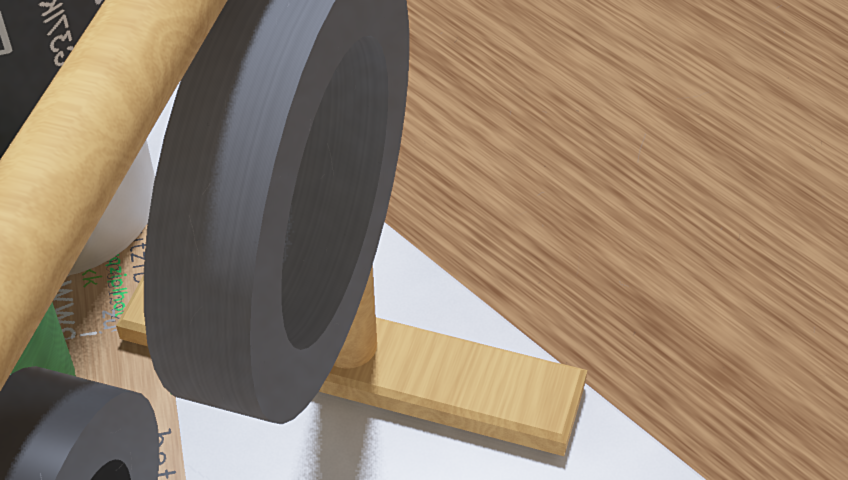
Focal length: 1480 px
less depth (point (512, 230) vs point (13, 406)): Point (13, 406).
point (812, 361) / point (512, 230) distance: 1.0ft.
deeper object, point (812, 361) vs point (196, 439): Point (812, 361).
sensor-to-point (811, 269) distance: 4.5ft.
measured depth of point (564, 46): 5.2ft.
point (545, 388) camera distance: 1.6ft.
